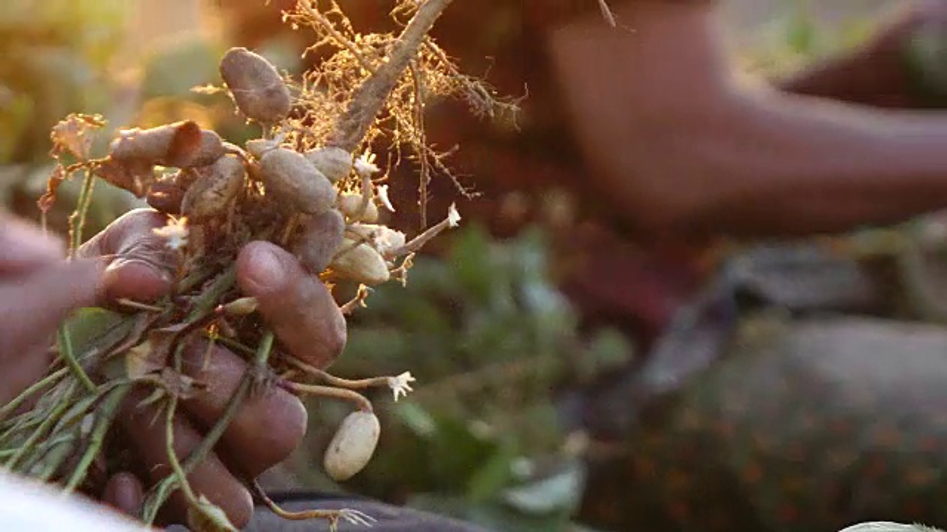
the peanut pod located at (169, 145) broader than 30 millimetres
No.
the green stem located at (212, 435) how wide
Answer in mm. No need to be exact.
4 millimetres.
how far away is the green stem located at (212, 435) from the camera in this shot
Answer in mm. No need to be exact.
692 millimetres.
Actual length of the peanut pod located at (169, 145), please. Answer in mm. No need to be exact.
35 millimetres.
